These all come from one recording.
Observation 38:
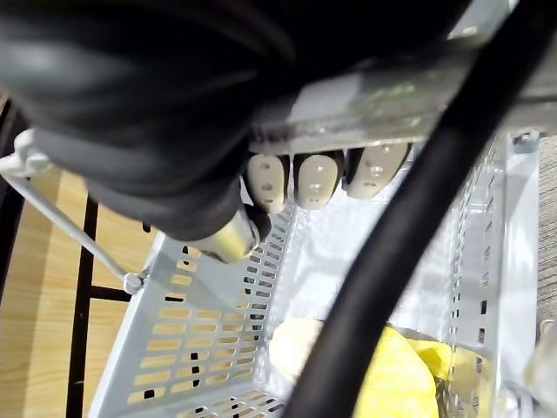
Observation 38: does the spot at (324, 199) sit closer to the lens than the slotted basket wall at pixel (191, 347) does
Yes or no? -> yes
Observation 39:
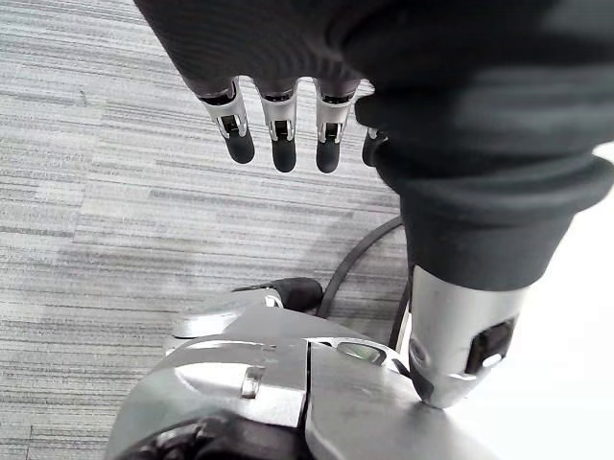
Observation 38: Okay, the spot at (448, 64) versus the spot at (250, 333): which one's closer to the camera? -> Of the spot at (250, 333) and the spot at (448, 64), the one nearer the lens is the spot at (448, 64).
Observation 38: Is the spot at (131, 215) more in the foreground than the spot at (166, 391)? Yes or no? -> yes
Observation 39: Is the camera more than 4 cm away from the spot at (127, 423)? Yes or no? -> yes
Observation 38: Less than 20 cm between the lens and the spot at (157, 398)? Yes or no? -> no
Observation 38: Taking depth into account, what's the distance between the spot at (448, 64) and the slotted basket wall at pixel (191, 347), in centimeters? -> Between the spot at (448, 64) and the slotted basket wall at pixel (191, 347), the distance is 29.3 cm.
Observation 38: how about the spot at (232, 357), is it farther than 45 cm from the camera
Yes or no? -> no
